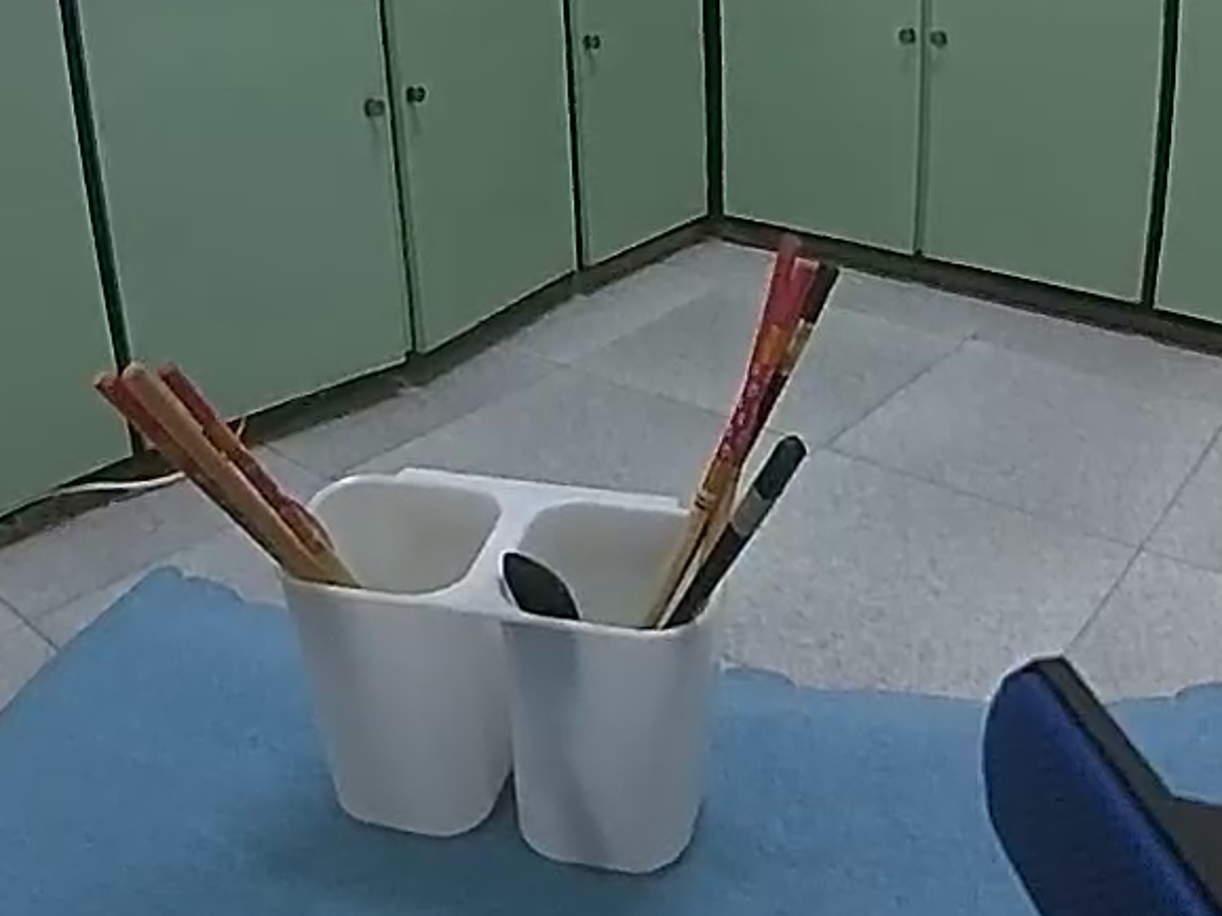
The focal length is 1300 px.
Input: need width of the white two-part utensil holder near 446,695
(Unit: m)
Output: 0.140 m
